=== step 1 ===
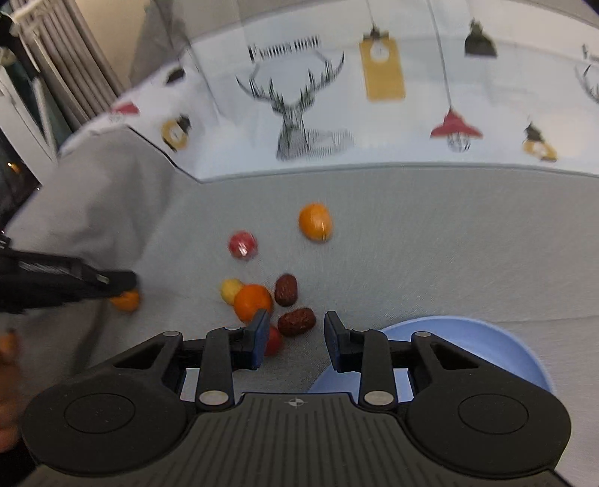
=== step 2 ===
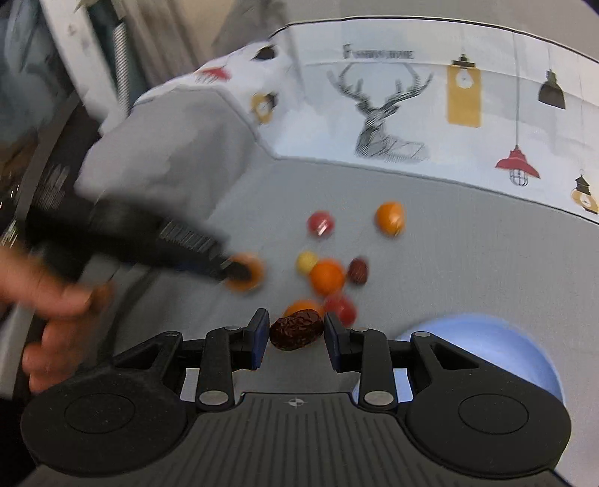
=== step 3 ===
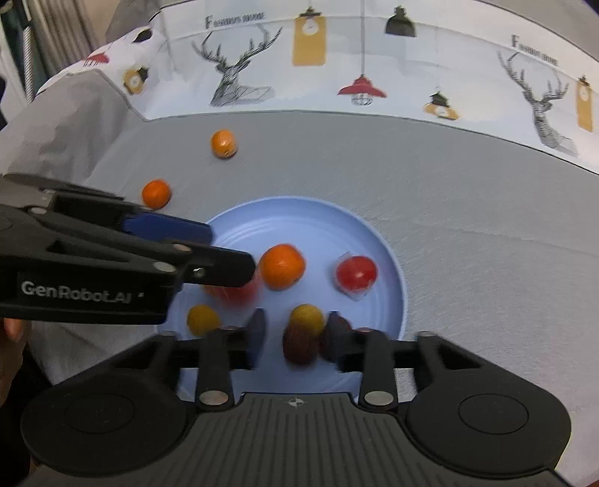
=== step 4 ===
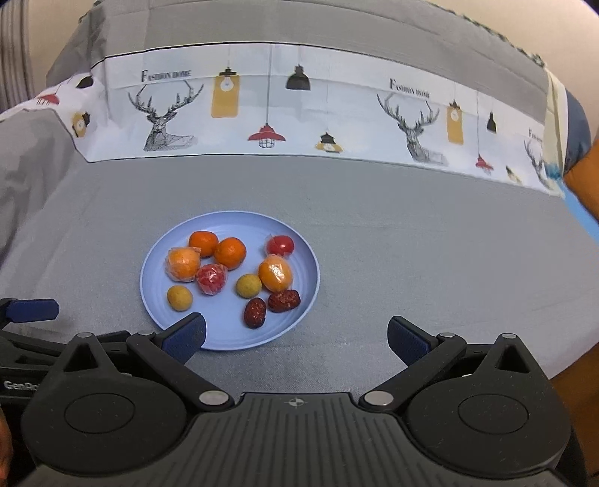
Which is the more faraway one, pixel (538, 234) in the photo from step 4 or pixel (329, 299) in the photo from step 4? pixel (538, 234) in the photo from step 4
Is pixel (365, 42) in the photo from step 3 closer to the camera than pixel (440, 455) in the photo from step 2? no
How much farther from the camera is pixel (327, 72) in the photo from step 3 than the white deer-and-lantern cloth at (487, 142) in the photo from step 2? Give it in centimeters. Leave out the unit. 7.3
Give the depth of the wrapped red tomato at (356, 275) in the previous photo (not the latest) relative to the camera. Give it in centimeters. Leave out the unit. 21.0
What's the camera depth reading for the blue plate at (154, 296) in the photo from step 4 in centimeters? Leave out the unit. 27.1
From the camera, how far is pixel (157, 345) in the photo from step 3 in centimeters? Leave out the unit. 8.2
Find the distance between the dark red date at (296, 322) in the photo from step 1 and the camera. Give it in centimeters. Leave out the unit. 23.1
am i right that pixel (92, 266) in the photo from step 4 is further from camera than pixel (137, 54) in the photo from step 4 no
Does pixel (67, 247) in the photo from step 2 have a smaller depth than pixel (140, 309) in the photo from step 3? no
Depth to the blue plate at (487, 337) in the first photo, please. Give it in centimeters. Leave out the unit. 16.5
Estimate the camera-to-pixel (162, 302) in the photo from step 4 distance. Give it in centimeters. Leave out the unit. 27.3
